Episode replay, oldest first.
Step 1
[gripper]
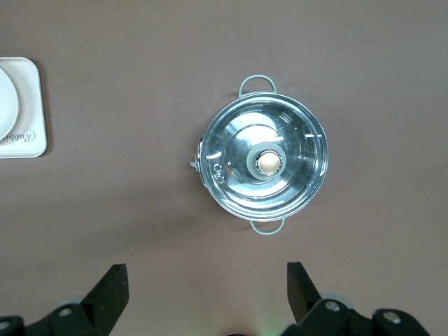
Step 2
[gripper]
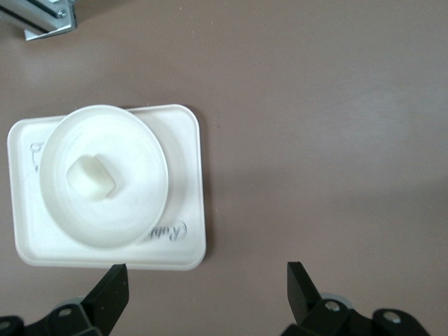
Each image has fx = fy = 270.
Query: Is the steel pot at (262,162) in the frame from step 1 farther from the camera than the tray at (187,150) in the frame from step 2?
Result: yep
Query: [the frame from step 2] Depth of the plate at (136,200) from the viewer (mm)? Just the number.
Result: 373
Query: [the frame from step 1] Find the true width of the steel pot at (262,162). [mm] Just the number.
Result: 239
